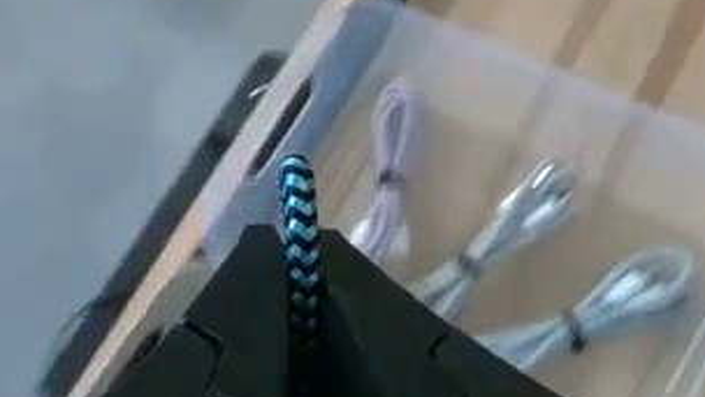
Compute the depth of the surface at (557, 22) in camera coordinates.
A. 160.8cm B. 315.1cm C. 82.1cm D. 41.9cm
D
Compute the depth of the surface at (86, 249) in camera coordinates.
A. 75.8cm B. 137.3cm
B
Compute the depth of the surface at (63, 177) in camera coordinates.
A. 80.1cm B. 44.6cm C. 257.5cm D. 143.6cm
D
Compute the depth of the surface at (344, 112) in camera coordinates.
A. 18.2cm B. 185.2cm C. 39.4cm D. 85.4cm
C
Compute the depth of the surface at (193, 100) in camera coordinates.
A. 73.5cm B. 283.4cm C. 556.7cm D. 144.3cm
D
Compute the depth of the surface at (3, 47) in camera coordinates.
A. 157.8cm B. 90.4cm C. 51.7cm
A
